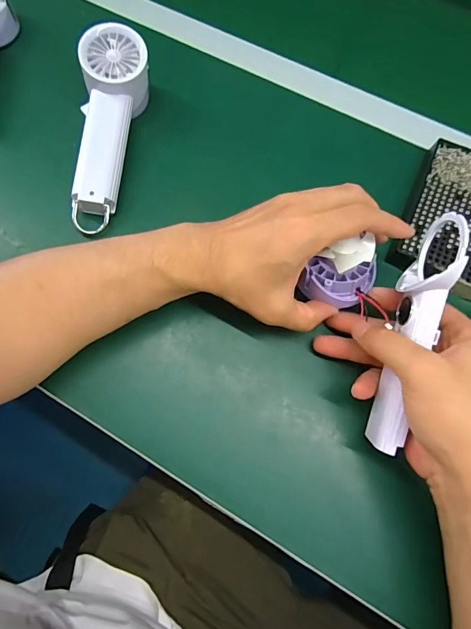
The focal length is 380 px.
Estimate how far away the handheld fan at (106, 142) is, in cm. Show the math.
Edges: (109, 22), (98, 234)
Physical size ≈ 20.7 cm
Size in pixels = √((109 − 98)² + (234 − 22)²) = 212 px
Distance = focal length × physical size / size in pixels = 380 × 20.7 / 212 = 37.1 cm
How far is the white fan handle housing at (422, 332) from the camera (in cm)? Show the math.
Edges: (453, 212), (372, 445)
Physical size ≈ 17.5 cm
Size in pixels = √((453 − 372)² + (445 − 212)²) = 247 px
Distance = focal length × physical size / size in pixels = 380 × 17.5 / 247 = 26.9 cm
